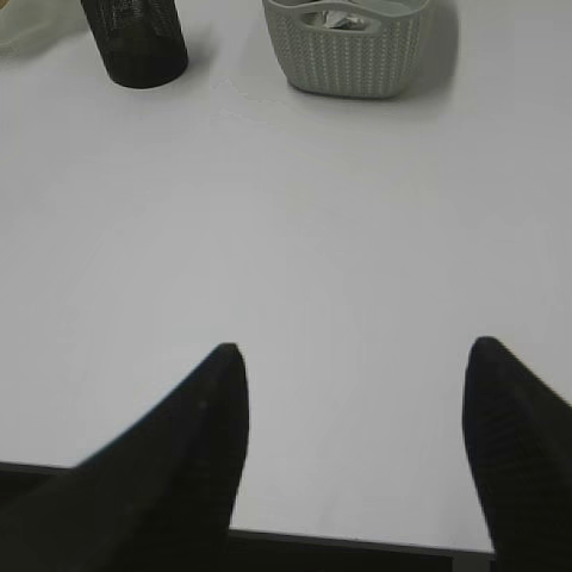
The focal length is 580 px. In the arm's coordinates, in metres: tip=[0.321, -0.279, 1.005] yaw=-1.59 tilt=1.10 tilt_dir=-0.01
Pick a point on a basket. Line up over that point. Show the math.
Basket: at (368, 62)
Spot straight below the gripper: below the picture
Offset right in the picture: about 0.013 m
Offset up in the picture: about 0.387 m
Picture right, in the arm's axes = (cos(yaw), sin(yaw)) = (cos(-1.59), sin(-1.59)) = (-0.019, -1.000)
Picture up, in the arm's axes = (-sin(yaw), cos(yaw)) = (1.000, -0.019)
Move = offset right * picture right + offset up * picture up = 0.013 * (-0.019, -1.000) + 0.387 * (1.000, -0.019) = (0.387, -0.020) m
Target = tip + move = (0.321, -0.279) + (0.387, -0.020) = (0.708, -0.299) m
Distance to move = sqrt(0.387^2 + (-0.020)^2) = 0.388 m
Lined up before the move (within 0.02 m)? 0.388 >= 0.02, so no
